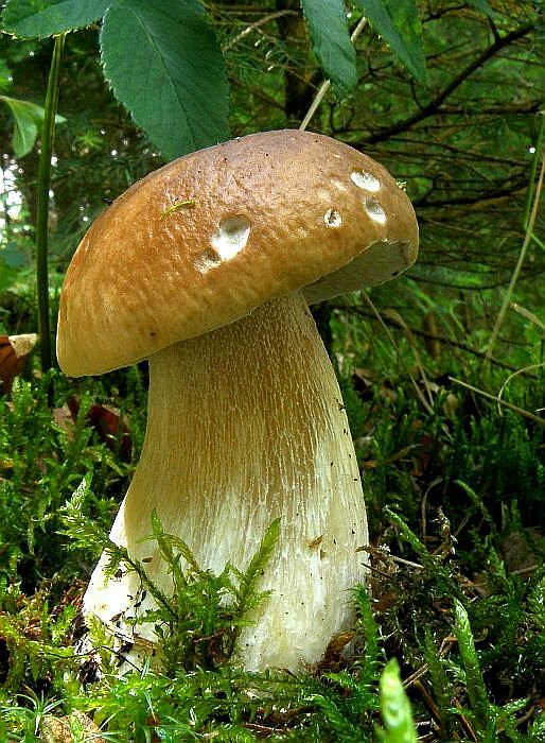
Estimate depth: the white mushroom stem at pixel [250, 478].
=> ~11.3 inches
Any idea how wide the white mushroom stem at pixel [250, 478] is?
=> ~2.8 inches
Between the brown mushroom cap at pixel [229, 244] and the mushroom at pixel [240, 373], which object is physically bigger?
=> the mushroom
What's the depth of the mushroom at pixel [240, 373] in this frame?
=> ~11.5 inches
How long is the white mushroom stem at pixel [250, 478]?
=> ~4.2 inches
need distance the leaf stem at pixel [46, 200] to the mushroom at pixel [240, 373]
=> ~5.7 inches
